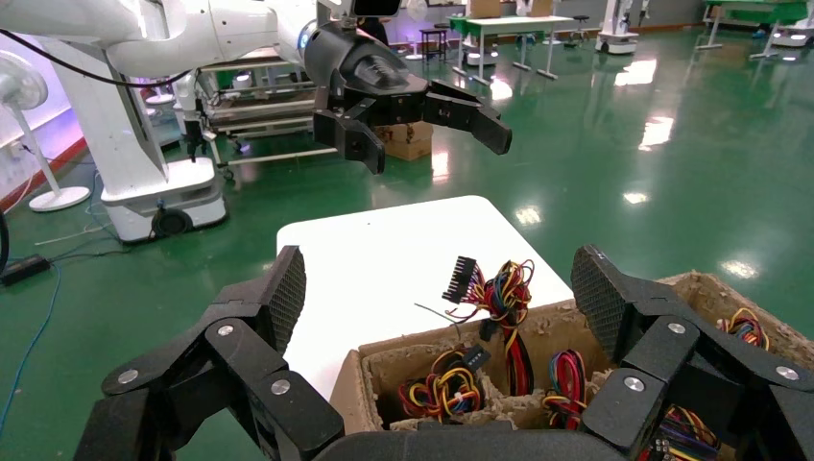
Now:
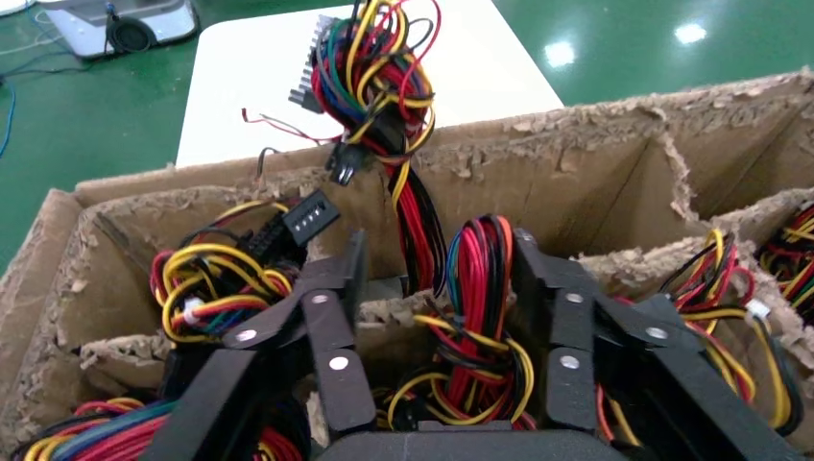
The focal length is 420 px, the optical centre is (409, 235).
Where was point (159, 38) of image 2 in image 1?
[195, 224]
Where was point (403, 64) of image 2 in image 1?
[522, 287]
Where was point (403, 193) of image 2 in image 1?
[513, 343]
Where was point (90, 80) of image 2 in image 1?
[129, 260]
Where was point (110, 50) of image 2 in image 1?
[153, 235]
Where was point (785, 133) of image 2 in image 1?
[695, 301]
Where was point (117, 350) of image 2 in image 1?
[408, 424]
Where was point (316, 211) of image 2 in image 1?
[478, 354]
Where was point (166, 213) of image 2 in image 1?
[396, 360]
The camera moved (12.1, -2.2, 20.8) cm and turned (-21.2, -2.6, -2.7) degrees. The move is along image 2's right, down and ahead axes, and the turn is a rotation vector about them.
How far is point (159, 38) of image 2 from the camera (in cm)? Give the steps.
Same point in image 1: (195, 224)
Lens distortion: small
Corrected for the turn = (195, 224) rotated by (21.2, 2.6, 2.7) degrees = (206, 51)
Disparity in x = 206 - 159 = 47 px
Pixels from centre = 206 - 409 = -203 px
Depth = (focal length * move right - pixels from centre * move ahead) / disparity = (420 * 12.1 - (-203) * 20.8) / 47 = (5082 - (-4222.4)) / 47 = 9304.4 / 47 = 198.0 cm
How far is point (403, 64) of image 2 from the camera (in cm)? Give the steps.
Same point in image 1: (522, 287)
Lens distortion: small
Corrected for the turn = (522, 287) rotated by (21.2, 2.6, 2.7) degrees = (547, 135)
Disparity in x = 547 - 403 = 144 px
Pixels from centre = 547 - 409 = 138 px
Depth = (focal length * move right - pixels from centre * move ahead) / disparity = (420 * 12.1 - 138 * 20.8) / 144 = (5082 - 2870.4) / 144 = 2211.6 / 144 = 15.4 cm
